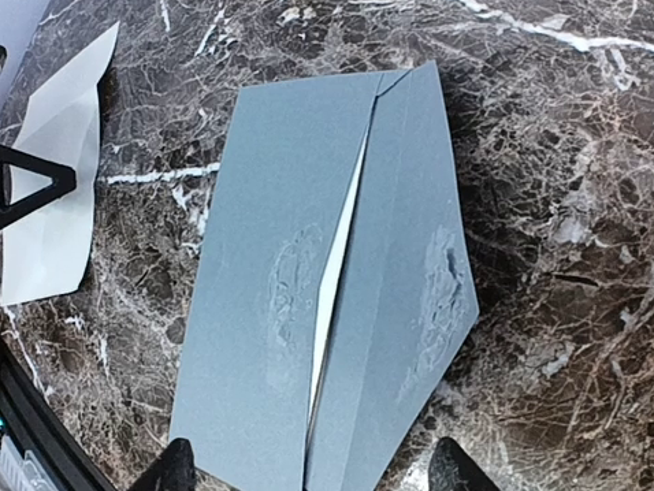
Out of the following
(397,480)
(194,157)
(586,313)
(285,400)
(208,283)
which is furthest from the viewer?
(194,157)

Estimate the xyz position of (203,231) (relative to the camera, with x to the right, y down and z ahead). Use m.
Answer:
(-0.071, -0.008, 0.263)

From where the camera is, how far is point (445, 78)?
0.666ft

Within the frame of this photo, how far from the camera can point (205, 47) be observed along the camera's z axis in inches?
11.64

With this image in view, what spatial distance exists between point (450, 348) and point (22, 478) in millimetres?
407

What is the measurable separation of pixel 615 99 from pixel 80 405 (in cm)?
37.6

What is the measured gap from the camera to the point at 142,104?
32.1cm

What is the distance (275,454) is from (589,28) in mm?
243

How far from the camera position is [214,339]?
0.788 feet

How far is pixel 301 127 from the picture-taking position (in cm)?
23.7

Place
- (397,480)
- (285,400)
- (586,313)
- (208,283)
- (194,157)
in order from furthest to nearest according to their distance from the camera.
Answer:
(194,157) > (208,283) > (285,400) > (397,480) > (586,313)

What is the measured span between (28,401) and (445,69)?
41.6 cm

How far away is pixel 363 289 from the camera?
204mm

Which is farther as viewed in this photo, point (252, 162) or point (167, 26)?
point (167, 26)

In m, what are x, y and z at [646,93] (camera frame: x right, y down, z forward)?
(0.131, -0.060, 0.154)

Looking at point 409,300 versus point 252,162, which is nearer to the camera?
point 409,300

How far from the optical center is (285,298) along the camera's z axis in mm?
221

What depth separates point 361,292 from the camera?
0.204m

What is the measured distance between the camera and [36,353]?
346mm

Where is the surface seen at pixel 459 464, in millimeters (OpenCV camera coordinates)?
(25, 42, 81)

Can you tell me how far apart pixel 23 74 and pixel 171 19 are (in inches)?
12.82

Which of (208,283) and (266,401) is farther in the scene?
(208,283)

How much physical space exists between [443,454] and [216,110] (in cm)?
24.5
